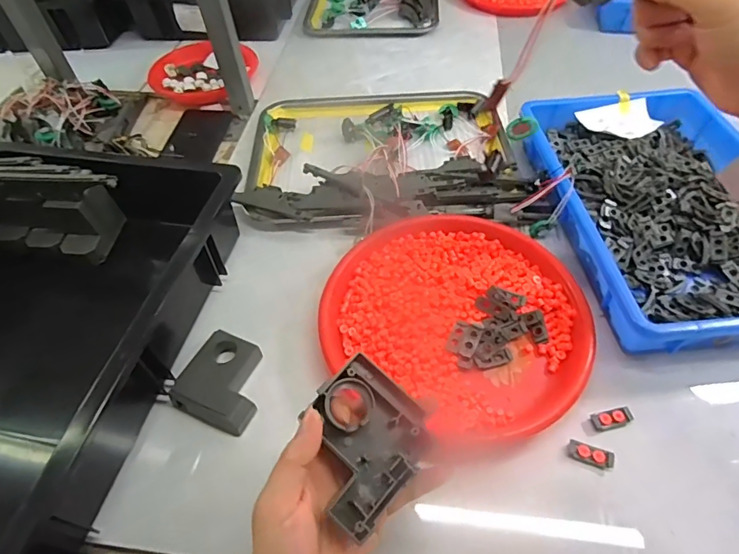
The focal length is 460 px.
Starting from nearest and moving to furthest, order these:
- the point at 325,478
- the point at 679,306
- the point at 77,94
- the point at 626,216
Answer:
the point at 325,478 < the point at 679,306 < the point at 626,216 < the point at 77,94

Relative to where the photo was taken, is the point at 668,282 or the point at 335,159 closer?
the point at 668,282

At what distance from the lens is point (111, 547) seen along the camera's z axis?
0.377 m

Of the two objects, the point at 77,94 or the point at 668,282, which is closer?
the point at 668,282

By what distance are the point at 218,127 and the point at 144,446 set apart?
51.8 cm

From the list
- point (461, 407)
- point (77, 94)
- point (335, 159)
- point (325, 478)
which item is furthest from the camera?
point (77, 94)

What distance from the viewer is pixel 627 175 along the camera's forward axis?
0.552m

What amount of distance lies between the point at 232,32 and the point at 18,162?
33.2 centimetres

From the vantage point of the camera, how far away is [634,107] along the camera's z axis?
632 mm

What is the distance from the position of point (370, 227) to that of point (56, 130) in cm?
52.6

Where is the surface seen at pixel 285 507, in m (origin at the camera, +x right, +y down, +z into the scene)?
(-0.046, 0.126, 0.258)

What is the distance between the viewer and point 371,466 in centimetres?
29.8

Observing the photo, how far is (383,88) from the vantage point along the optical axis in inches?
31.80

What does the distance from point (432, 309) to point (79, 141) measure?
0.610 m

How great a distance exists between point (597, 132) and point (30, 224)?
71.3 centimetres

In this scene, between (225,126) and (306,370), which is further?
(225,126)

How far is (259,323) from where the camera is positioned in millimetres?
498

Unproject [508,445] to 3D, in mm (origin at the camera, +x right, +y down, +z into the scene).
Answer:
(118, 143, 398)

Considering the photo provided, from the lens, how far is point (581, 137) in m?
0.617

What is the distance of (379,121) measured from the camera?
67.9 cm

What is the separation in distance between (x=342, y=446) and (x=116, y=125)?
0.674 m

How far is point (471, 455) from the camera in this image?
0.391 meters

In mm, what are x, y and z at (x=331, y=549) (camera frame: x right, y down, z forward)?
(-23, 160, 279)
